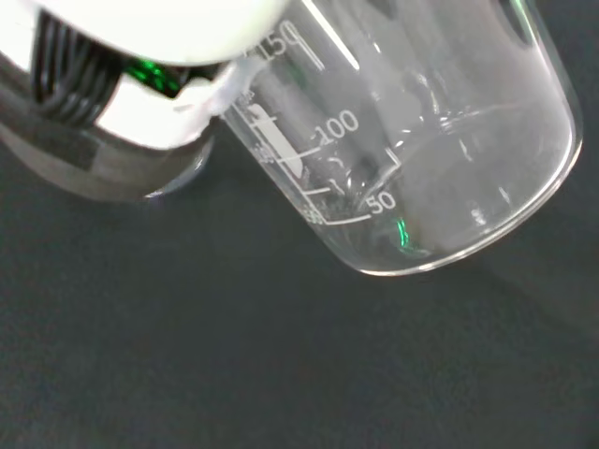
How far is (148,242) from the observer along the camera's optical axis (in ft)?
0.840

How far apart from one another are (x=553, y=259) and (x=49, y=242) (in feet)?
0.790

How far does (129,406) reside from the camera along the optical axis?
9.37 inches

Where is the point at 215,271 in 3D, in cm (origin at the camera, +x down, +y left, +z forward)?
(2.1, 3.9, 25.8)

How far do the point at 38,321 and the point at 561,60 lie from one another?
0.297 metres

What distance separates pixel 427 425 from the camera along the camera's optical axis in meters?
0.260

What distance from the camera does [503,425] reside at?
0.874ft

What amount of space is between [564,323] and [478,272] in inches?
1.95

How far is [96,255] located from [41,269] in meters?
0.023

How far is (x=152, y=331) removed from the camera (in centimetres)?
24.7

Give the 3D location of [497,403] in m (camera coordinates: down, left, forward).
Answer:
(0.083, -0.091, 0.268)

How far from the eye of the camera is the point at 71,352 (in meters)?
0.239

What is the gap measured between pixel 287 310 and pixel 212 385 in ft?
0.151

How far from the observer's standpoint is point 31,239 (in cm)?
24.7

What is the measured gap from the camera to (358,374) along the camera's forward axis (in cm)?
25.9

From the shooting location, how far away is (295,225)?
10.66 inches

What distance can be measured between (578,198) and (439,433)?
0.144m

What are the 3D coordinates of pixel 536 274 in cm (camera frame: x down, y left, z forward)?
(2.5, -11.7, 28.9)
